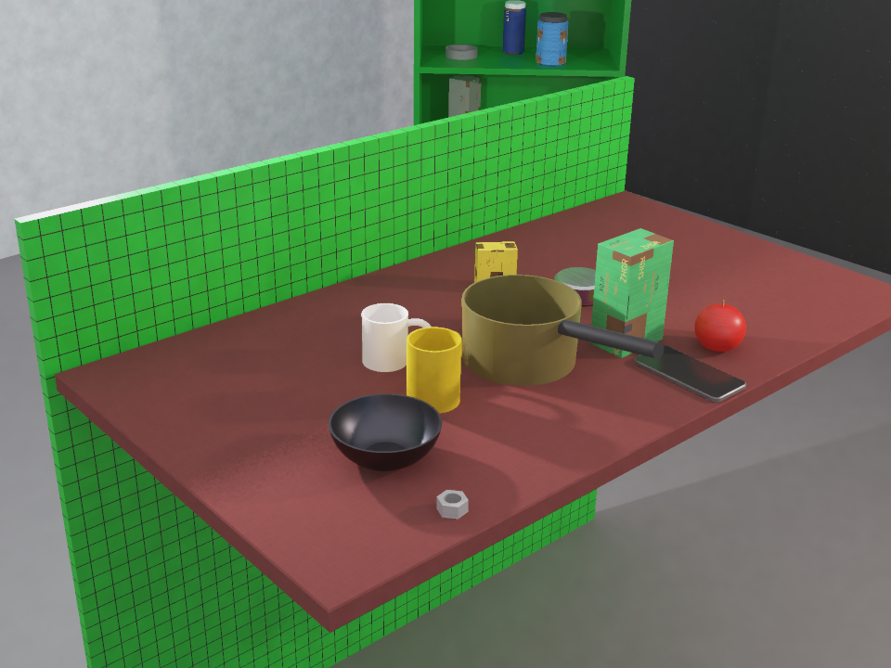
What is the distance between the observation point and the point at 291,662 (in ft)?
7.171

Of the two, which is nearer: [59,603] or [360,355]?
[360,355]

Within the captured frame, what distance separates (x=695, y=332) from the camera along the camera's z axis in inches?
67.19

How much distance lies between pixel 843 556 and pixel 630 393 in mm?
1269

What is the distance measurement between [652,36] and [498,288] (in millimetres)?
3000

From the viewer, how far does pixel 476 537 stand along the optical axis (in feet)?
4.286

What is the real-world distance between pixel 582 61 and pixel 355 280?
167.1cm

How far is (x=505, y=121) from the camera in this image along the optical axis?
2.050m

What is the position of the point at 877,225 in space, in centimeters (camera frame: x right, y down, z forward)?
(149.8, -37.5, 400.2)

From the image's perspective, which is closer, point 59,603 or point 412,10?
point 59,603

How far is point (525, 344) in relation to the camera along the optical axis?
5.178 feet

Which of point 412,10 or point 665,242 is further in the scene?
point 412,10

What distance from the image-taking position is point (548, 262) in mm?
2000

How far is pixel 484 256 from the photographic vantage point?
185.1 centimetres

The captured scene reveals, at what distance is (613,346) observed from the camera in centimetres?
150.9

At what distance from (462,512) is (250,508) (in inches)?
9.71

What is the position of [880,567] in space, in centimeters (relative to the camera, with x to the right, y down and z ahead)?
(96.9, 52.0, 257.1)
